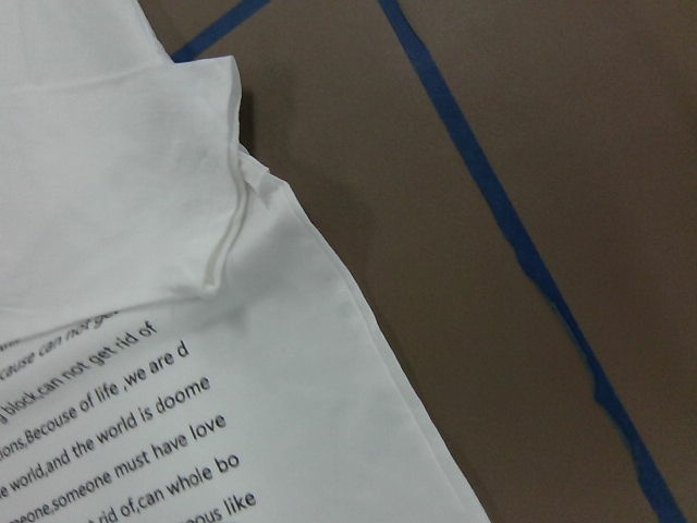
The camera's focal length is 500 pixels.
Q: What's the spatial distance between the surface at (265, 221) and the surface at (100, 51)?
A: roughly 14.6 centimetres
Q: Is the gap between the camera and the surface at (419, 251) smaller than 33 centimetres? True or false?
A: True.
Q: I'd like to know the distance between the surface at (491, 185) and the surface at (258, 498).
A: 20.3 centimetres or so.
Q: Which is further into the scene, the surface at (491, 185) or the surface at (100, 51)?
A: Probably the surface at (100, 51).
Q: i need the depth for the surface at (258, 498)
A: I'd say 27.2 centimetres.
Q: What's the distance from my viewpoint to the surface at (265, 221)?
A: 25.8 centimetres.
Q: Let me know the depth of the surface at (193, 141).
A: Around 27.0 centimetres.
